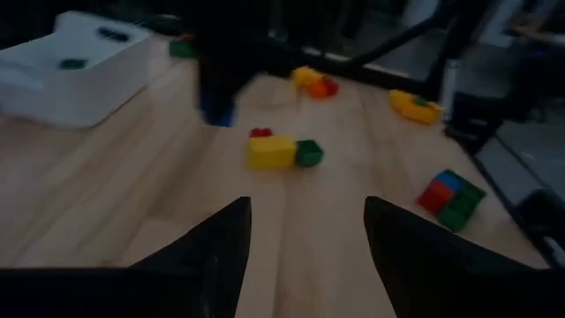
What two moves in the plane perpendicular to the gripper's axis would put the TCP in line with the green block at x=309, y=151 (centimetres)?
Right 2 cm; down 7 cm.
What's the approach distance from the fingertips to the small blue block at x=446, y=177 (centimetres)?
Approx. 27 cm.
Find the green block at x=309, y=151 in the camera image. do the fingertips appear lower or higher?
Lower.
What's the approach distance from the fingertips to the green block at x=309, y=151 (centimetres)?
Approx. 28 cm.
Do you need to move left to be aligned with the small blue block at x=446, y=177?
nope
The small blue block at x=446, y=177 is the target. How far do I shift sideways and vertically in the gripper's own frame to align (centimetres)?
Right 22 cm; down 10 cm.
